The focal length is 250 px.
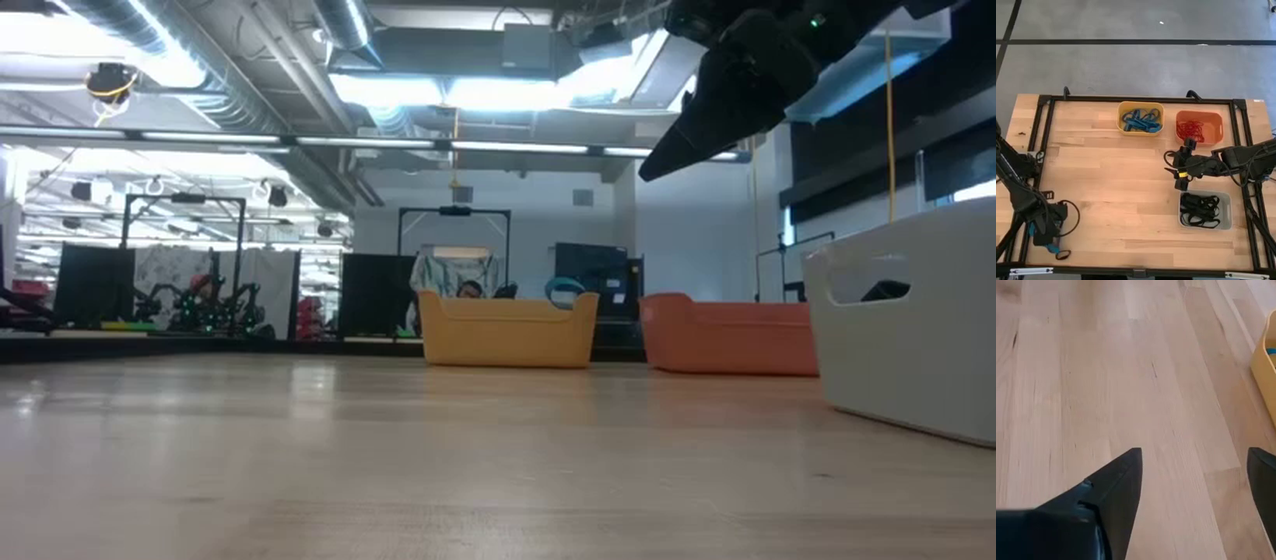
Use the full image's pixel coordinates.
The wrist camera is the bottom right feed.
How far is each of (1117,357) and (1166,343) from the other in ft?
0.243

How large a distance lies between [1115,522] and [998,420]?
243 mm

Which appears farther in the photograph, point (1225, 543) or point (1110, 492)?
point (1225, 543)

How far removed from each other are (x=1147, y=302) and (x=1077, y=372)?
0.558 ft

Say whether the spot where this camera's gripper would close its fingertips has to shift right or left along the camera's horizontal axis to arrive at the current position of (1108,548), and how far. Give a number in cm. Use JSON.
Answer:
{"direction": "left", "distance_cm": 3.2}

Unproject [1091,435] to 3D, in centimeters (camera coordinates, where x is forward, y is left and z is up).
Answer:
(27.4, 4.6, -1.6)

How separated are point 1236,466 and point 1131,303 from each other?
28.1 centimetres

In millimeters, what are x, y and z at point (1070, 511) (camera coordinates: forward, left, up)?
(61, 15, -21)

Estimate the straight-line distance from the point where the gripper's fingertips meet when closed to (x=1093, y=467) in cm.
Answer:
16.8

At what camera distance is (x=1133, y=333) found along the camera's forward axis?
0.353m

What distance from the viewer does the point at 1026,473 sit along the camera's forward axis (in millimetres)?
250

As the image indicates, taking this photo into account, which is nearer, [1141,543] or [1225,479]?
[1141,543]

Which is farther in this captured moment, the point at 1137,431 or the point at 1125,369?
the point at 1125,369

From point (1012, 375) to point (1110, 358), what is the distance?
4.46 inches

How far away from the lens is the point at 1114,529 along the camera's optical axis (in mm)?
72

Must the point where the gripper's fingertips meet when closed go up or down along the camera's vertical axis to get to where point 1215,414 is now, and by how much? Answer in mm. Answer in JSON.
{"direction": "up", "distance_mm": 25}

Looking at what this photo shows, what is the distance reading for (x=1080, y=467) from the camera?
0.843 ft

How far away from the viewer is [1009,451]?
10.22 inches

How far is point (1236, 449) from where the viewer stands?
0.919ft

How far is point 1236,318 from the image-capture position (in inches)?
15.55

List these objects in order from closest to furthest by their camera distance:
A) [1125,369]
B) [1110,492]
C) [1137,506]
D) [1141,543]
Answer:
[1110,492]
[1137,506]
[1141,543]
[1125,369]

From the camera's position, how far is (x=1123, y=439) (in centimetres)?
27.5

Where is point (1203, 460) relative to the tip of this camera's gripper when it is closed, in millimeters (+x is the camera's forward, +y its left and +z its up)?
(164, -49, -27)

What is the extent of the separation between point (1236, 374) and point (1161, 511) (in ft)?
0.694

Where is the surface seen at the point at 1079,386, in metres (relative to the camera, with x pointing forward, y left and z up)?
(0.303, 0.064, 0.038)

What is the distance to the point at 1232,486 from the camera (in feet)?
0.850

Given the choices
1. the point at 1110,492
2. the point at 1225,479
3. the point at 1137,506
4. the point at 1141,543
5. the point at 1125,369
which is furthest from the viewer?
the point at 1125,369
